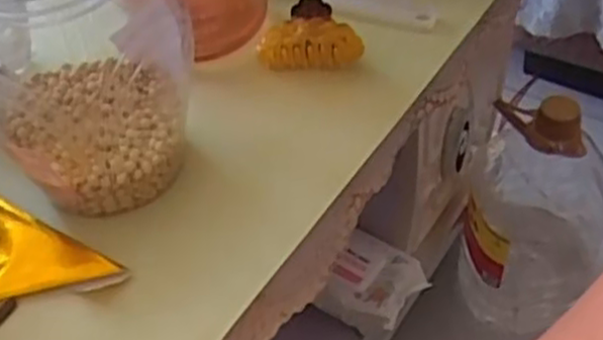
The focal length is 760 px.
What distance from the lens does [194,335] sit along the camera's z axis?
18.05 inches

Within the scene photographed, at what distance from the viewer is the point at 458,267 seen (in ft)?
3.439

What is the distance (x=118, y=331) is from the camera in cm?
45.5

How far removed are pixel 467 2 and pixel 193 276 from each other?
35.4 centimetres

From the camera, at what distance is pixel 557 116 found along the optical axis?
0.812 metres

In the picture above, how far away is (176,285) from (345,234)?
0.455 ft

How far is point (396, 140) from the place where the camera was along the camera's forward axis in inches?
24.24

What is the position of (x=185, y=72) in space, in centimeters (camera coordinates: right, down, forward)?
(-8.0, -6.7, 52.3)

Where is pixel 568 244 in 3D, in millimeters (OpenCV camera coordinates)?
(316, 88, 899)

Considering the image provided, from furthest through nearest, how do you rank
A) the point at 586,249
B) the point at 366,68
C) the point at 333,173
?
1. the point at 586,249
2. the point at 366,68
3. the point at 333,173

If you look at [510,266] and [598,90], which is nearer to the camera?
[510,266]

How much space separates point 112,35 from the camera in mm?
528

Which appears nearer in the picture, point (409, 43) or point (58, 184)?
point (58, 184)

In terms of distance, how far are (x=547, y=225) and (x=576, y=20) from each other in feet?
1.365

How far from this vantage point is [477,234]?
0.900 meters

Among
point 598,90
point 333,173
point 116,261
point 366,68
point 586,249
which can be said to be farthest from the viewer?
point 598,90

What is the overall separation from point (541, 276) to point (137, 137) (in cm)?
61.3

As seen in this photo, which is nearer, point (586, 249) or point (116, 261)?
point (116, 261)

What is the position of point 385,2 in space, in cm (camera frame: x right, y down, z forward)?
(7.4, -14.8, 67.0)

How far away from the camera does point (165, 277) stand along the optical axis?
1.608 feet

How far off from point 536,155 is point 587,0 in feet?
1.396

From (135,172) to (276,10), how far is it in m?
0.276

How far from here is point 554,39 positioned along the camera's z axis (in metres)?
1.220
